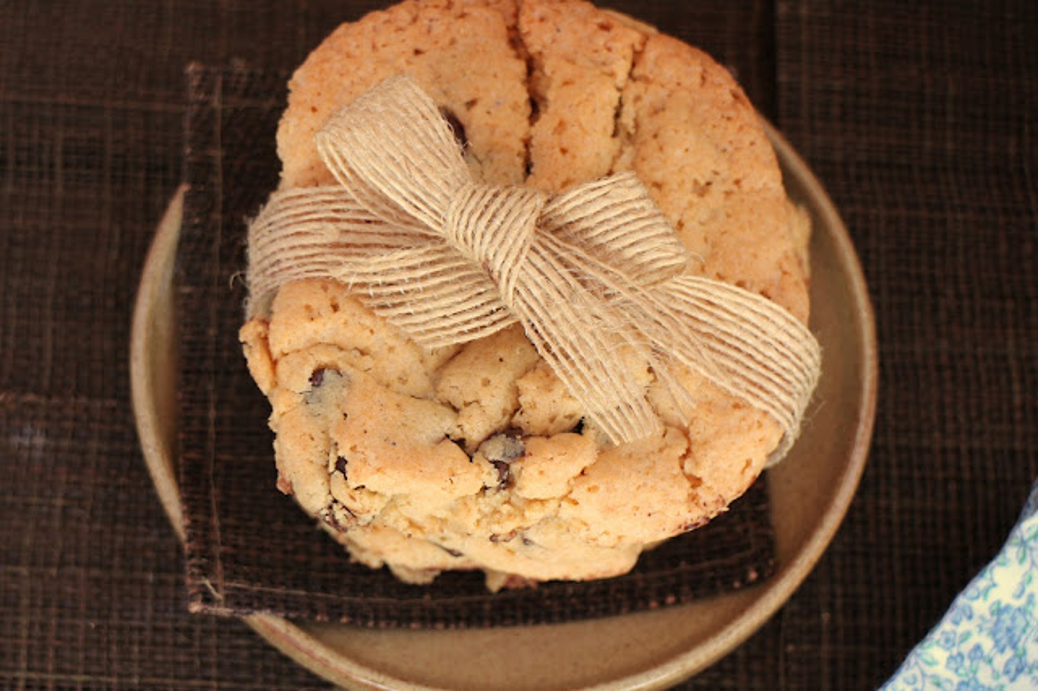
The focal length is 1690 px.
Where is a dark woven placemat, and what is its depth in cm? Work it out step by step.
Position in the image: (240, 454)
Edge pixels: (177, 274), (571, 620)
Span in pixels = sqrt((571 - 177)^2 + (620 - 274)^2) = 524 px
Real span: about 10.0 cm
Distance from the camera = focal length * real span / span in pixels = 1690 * 10.0 / 524 = 32.3 cm
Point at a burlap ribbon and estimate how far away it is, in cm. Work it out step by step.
Position in the image: (526, 271)
Edge pixels: (278, 193), (813, 383)
Span in pixels = sqrt((813 - 278)^2 + (383 - 193)^2) = 568 px
Real span: about 9.1 cm
Distance from the camera = focal length * real span / span in pixels = 1690 * 9.1 / 568 = 27.1 cm
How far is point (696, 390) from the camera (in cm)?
28.3
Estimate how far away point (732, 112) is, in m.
0.295
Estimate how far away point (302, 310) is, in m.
0.281
